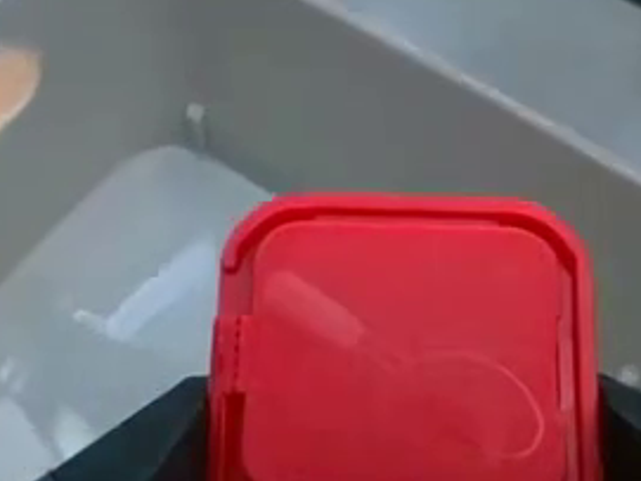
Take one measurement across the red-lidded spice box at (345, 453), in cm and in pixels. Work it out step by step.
Actual size ≈ 4.6 cm
Edges: (209, 453), (599, 453)
Apparent size = 599 − 209 = 390 px
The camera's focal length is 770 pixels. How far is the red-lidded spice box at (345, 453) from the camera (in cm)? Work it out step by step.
Distance = focal length × actual size / apparent size = 770 × 4.6 / 390 = 9.1 cm
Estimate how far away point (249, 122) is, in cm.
22.1
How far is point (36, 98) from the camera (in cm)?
19.3
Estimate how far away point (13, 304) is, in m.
0.22
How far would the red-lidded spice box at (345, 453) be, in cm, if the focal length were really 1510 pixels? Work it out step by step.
Distance = focal length × actual size / apparent size = 1510 × 4.6 / 390 = 17.8 cm
